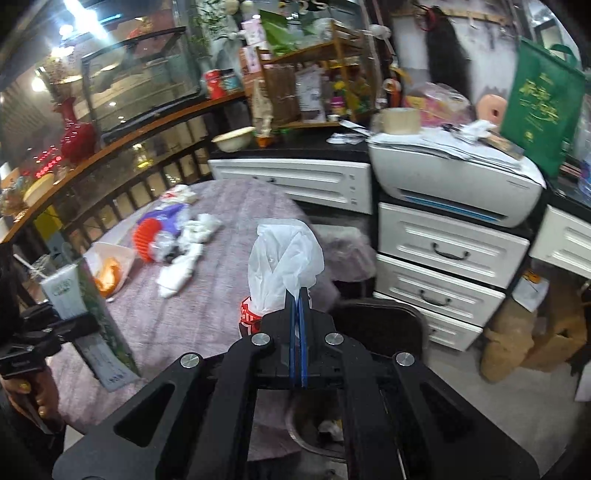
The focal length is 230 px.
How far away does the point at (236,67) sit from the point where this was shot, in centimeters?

102.8 centimeters

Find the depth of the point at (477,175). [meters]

0.327 meters

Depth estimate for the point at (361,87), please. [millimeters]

688 millimeters

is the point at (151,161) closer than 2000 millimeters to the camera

Yes

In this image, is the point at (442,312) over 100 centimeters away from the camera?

No

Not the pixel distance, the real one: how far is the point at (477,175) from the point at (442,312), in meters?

0.481 meters

